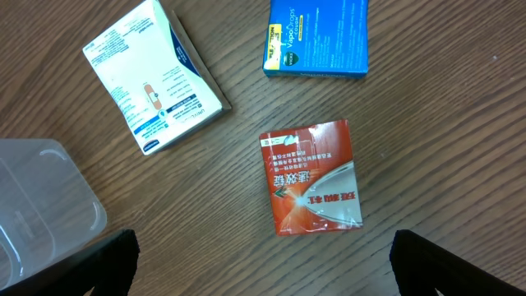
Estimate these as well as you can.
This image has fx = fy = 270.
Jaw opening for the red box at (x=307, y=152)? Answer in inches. Probably around 2.7 inches.
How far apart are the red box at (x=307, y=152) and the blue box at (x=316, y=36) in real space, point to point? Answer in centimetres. About 9.0 centimetres apart.
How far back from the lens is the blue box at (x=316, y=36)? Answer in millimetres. About 204 millimetres from the camera.
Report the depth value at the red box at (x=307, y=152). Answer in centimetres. It's 21.3 centimetres away.
